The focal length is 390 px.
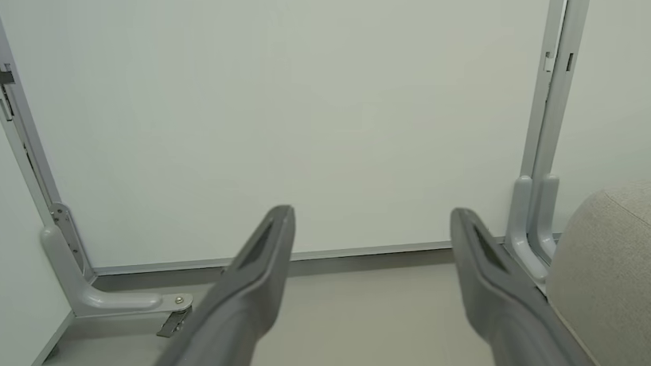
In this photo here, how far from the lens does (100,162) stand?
0.774m

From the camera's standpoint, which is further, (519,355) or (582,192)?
(582,192)

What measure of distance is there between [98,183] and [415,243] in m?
0.670

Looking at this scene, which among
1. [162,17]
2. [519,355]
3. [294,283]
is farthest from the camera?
[294,283]

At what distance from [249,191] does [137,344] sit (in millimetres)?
368

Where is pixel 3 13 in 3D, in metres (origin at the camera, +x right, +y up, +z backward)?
(-0.518, 0.274, -0.660)

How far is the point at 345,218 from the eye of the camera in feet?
2.803

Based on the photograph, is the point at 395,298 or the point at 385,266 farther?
the point at 385,266

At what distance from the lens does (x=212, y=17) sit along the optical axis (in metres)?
0.682

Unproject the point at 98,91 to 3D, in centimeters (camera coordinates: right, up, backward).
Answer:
(-39.8, 16.0, -72.1)

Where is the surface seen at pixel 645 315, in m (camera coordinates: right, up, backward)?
(0.388, -0.161, -0.428)

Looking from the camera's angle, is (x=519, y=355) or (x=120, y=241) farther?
(x=120, y=241)

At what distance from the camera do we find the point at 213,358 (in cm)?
6.7

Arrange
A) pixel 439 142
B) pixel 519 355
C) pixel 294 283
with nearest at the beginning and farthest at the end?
pixel 519 355, pixel 439 142, pixel 294 283

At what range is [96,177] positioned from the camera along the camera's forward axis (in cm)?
78.6

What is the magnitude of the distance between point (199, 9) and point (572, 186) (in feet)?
2.786

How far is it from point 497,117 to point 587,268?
0.358m

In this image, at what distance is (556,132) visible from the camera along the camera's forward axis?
0.795m

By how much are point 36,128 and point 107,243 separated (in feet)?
0.850

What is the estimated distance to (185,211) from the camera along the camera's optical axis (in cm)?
82.7

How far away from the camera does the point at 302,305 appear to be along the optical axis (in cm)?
83.9

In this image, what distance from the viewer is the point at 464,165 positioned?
2.682 ft

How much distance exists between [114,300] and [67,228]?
18.8 centimetres
